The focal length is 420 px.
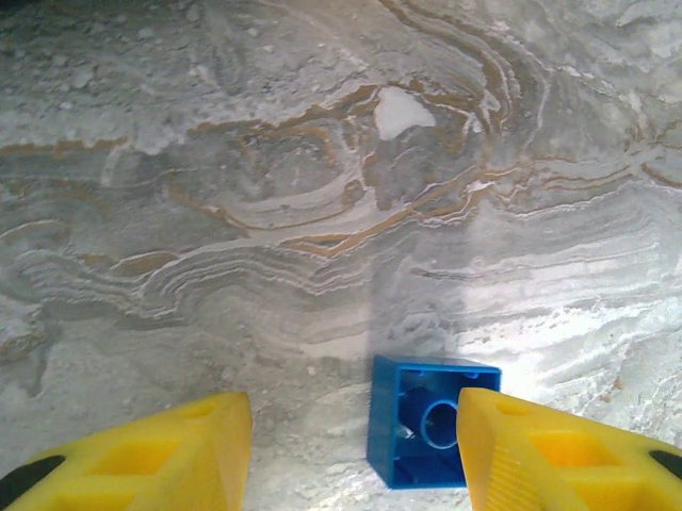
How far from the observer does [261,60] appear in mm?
132

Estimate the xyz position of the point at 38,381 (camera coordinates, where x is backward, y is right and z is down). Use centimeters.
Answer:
(-10.8, -8.0, 3.3)

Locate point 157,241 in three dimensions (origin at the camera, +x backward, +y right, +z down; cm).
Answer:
(-11.9, -5.4, -0.4)

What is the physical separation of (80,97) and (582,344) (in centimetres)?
18.3

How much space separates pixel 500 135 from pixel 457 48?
3.5 centimetres

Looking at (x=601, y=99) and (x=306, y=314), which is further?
(x=601, y=99)

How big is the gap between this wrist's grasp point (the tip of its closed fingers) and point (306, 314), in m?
0.041

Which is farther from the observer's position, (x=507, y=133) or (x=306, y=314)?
(x=507, y=133)

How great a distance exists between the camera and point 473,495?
0.083 m

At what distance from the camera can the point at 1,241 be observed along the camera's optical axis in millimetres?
109

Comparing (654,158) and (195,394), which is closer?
(195,394)

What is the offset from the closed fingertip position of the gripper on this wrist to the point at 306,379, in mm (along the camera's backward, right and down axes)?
(-33, -13, 2)

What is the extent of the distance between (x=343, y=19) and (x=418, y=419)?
0.424ft

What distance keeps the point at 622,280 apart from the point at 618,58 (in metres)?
0.092

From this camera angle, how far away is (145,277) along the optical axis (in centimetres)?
11.7

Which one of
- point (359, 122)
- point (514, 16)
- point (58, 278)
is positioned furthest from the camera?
point (514, 16)

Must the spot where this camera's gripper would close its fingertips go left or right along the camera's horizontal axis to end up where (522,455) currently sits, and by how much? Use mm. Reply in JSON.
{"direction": "right", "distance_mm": 25}

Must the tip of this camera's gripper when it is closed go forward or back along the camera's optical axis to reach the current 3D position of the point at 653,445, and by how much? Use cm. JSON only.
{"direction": "back", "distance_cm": 2.9}

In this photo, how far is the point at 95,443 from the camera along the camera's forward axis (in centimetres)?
6.8

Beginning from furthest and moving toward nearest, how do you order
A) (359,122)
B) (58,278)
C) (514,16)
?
(514,16) → (359,122) → (58,278)

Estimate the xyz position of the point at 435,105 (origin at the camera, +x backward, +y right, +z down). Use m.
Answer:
(-0.146, 0.031, -0.053)

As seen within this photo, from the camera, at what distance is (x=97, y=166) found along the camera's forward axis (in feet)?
0.383

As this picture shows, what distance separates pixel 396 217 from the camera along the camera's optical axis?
138mm

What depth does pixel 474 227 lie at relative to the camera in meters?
0.145

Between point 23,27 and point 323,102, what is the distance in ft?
0.282

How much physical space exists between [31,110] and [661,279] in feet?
0.733

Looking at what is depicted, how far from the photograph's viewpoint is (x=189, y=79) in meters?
0.126
